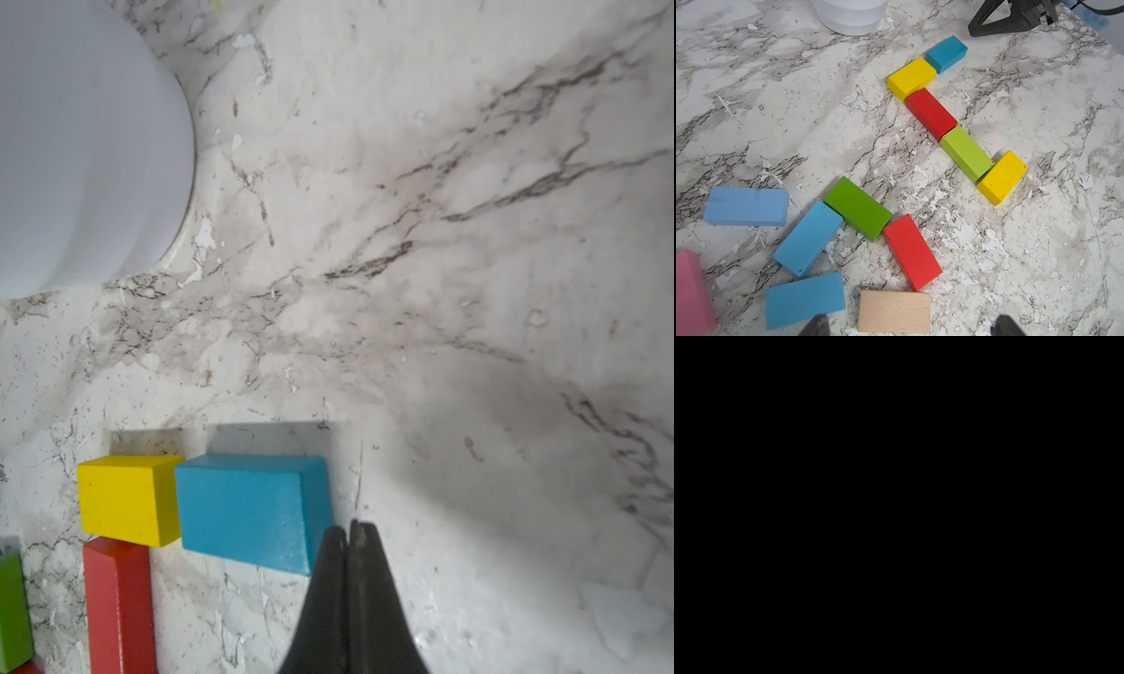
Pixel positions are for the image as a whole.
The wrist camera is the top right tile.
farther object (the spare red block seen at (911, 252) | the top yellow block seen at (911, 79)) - The top yellow block.
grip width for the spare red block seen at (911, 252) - 0.03 m.
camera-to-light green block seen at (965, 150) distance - 0.29 m.
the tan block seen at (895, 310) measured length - 0.06 m.
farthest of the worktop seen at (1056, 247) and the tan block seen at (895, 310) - The worktop.
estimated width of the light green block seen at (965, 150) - 0.03 m.
